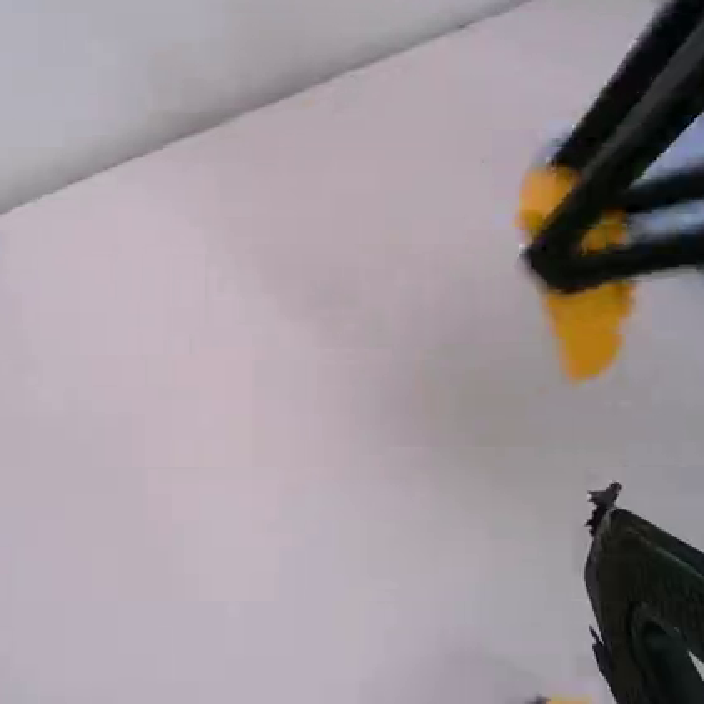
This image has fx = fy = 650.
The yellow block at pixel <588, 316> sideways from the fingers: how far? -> 9.8 centimeters to the right
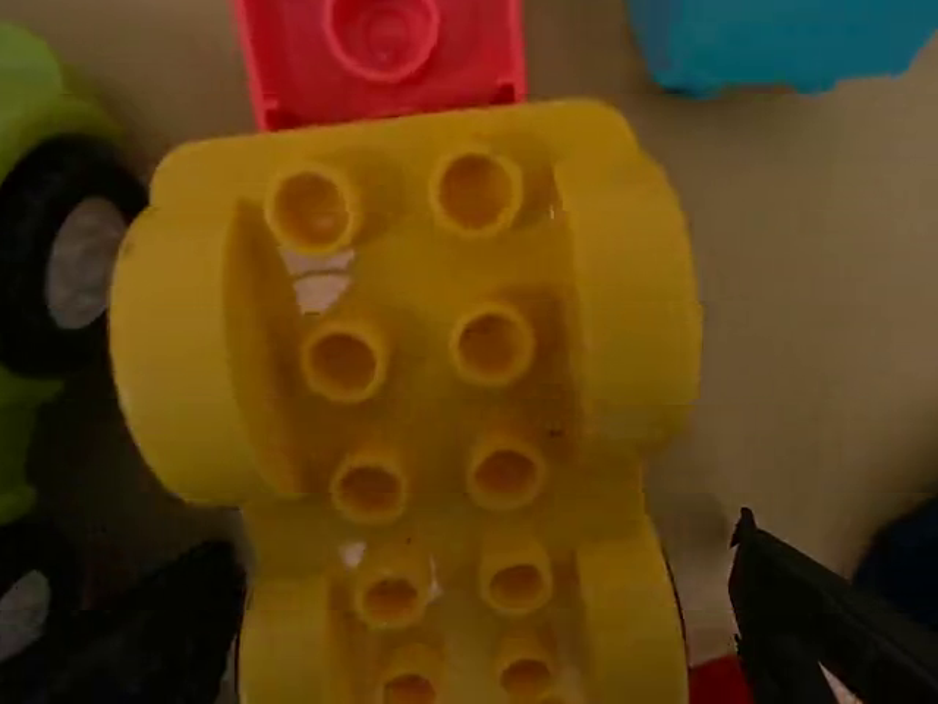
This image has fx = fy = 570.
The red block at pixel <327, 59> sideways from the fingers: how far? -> 1.9 centimeters to the left
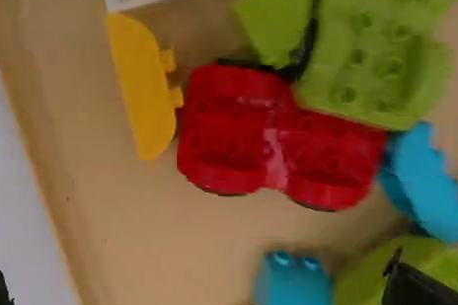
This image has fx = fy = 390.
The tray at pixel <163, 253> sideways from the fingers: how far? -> 1.8 centimeters to the left
